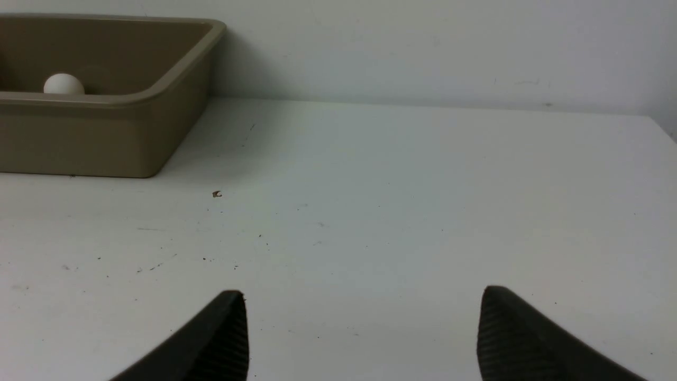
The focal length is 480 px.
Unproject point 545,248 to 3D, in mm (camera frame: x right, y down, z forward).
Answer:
(152, 38, 372)

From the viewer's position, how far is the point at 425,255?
0.363 metres

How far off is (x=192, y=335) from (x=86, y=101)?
0.336 m

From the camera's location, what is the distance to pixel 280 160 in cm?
47.4

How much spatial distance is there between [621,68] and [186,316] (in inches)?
20.87

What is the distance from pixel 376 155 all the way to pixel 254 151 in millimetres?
124

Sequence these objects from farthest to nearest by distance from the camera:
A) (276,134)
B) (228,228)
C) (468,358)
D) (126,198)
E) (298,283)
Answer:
(276,134) → (126,198) → (228,228) → (298,283) → (468,358)

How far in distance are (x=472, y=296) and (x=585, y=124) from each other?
320mm

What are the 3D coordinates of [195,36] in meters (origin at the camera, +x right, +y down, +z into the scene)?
(-0.173, -0.184, 0.543)

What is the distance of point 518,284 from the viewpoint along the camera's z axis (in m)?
0.341

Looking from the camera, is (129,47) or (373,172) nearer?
(373,172)

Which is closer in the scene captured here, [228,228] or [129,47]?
[228,228]

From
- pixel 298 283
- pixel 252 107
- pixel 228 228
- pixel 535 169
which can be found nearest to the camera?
pixel 298 283

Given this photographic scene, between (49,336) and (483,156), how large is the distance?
0.393m

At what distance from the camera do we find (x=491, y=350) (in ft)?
0.356

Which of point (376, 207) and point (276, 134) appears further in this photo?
point (276, 134)

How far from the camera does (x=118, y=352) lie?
0.291 meters

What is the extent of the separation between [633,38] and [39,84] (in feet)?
2.262

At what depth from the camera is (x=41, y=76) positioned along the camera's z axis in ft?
1.889

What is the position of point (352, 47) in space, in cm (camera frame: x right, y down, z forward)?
(0.4, -17.6, 55.7)

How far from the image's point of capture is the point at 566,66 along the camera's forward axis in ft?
1.815

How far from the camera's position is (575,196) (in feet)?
1.413

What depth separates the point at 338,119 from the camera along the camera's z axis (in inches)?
21.64
